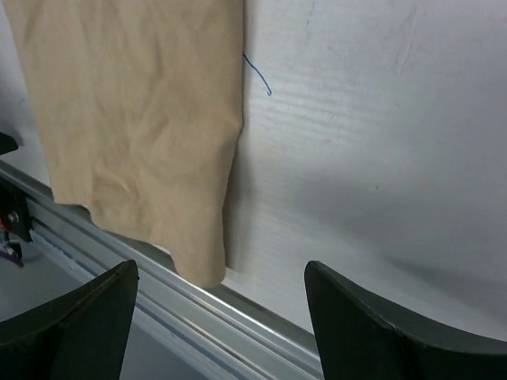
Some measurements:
By how much, and which way, is the tan cloth located at (x=133, y=80) off to the side of the gripper? No need to be exact. Answer in a sentence.
The left/right displacement of the tan cloth located at (x=133, y=80) relative to the tool tip is 5cm to the left.
if the hand moves 20cm straight ahead, does it still fall short of the tan cloth located at (x=133, y=80)
(Y/N)
N.
